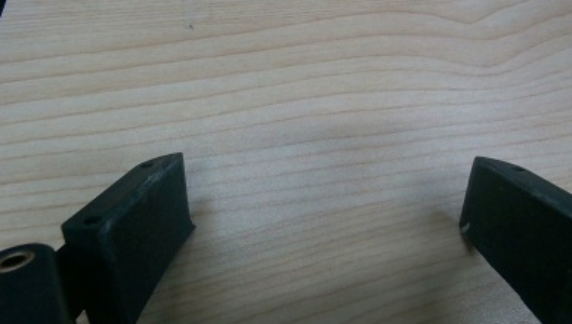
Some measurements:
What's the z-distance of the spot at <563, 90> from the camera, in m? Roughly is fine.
0.12

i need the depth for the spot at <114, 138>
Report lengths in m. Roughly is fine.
0.12

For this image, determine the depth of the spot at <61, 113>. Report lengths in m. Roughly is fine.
0.12

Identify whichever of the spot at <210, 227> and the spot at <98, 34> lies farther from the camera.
spot at <98, 34>

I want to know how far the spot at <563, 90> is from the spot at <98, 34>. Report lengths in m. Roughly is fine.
0.19

